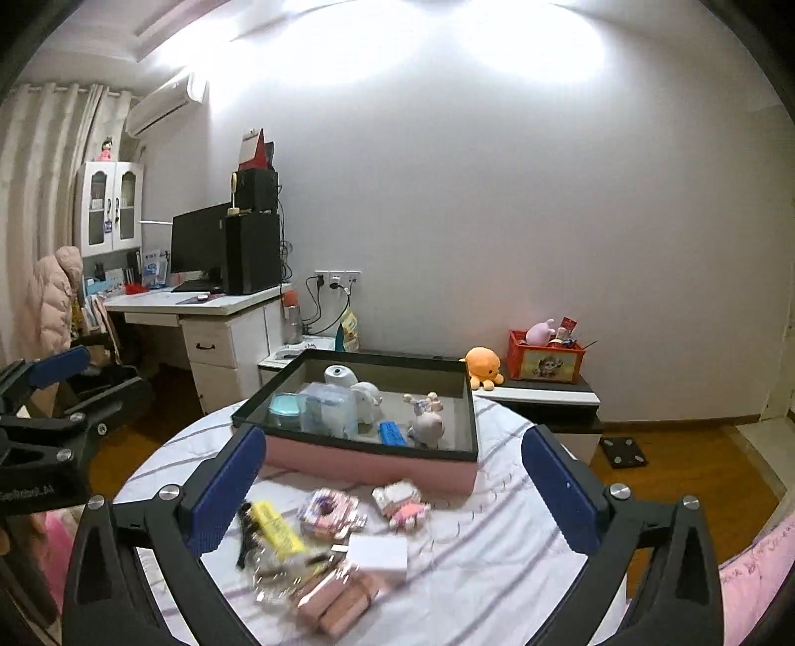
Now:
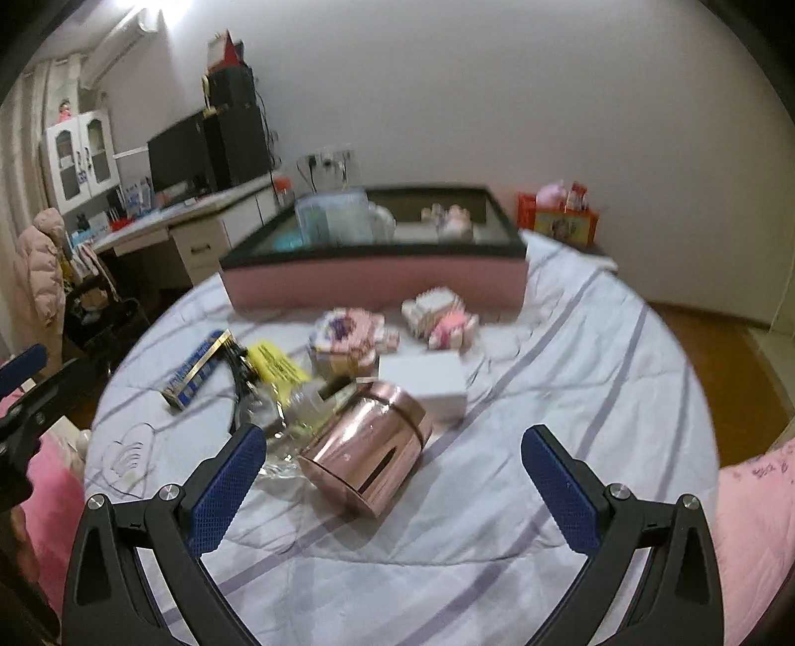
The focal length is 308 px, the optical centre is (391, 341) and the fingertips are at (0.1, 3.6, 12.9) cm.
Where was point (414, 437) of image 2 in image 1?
[364, 596]
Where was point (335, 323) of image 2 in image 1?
[321, 501]
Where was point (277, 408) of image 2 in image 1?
[274, 556]
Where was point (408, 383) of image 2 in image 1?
[366, 558]
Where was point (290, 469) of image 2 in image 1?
[281, 599]
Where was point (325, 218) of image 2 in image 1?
[320, 412]
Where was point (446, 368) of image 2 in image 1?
[396, 550]
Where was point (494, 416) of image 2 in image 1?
[427, 584]
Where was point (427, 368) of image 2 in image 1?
[382, 548]
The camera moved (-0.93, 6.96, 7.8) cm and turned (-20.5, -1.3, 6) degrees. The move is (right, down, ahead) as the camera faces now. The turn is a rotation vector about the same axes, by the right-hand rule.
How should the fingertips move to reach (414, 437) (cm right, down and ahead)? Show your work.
In image 1: (364, 596)
Lens distortion: noticeable, but triangulation still works here
With the camera's turn undone = (364, 596) rotated by (20.5, 1.3, -6) degrees = (392, 449)
Disparity in x = 392 - 414 = -22 px
Pixels from centre = 392 - 391 = 1 px
Depth = (focal length * move right - pixels from centre * move ahead) / disparity = (308 * (-0.93) - 1 * 7.8) / (-22) = (-286.44 - 7.8) / (-22) = -294.24 / (-22) = 13.4 cm
Right of the camera ≈ 1.1 cm
Down from the camera ≈ 4.3 cm
Offset = (right, down, depth) - fingertips = (1.1, 4.3, 13.4) - (0.1, 3.6, 12.9) = (1.0, 0.7, 0.5) cm
Between the fingers? yes
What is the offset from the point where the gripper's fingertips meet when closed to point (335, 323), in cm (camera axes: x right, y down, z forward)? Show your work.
In image 1: (321, 501)
Lens distortion: too large to triangulate
Depth ≈ 21.5 cm
Right of the camera = (x - centre x) * depth / focal length = (335 - 391) * 21.5 / 308 = -3.9 cm
Down from the camera = (y - centre y) * depth / focal length = (323 - 341) * 21.5 / 308 = -1.3 cm
Offset = (right, down, depth) - fingertips = (-3.9, -1.3, 21.5) - (0.1, 3.6, 12.9) = (-4.0, -4.9, 8.6) cm
Between the fingers? no
